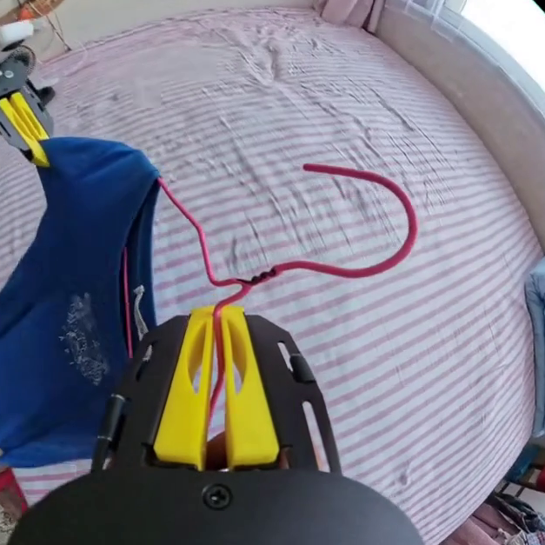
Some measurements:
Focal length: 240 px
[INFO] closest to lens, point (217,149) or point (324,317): point (324,317)
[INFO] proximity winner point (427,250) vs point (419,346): point (419,346)
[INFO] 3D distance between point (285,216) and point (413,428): 503mm
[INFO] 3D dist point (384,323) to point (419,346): 101mm
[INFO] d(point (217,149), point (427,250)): 532mm
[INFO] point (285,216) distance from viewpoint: 484mm
